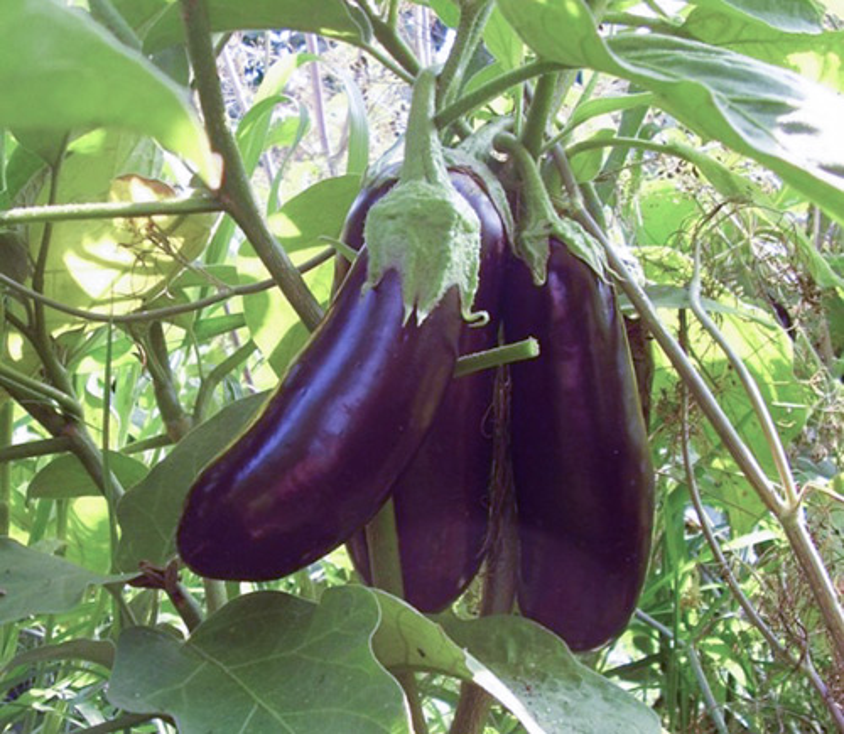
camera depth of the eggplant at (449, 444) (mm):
699
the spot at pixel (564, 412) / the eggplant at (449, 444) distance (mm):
50
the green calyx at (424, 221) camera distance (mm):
640
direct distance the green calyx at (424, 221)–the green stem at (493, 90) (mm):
72
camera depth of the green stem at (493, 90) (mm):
675
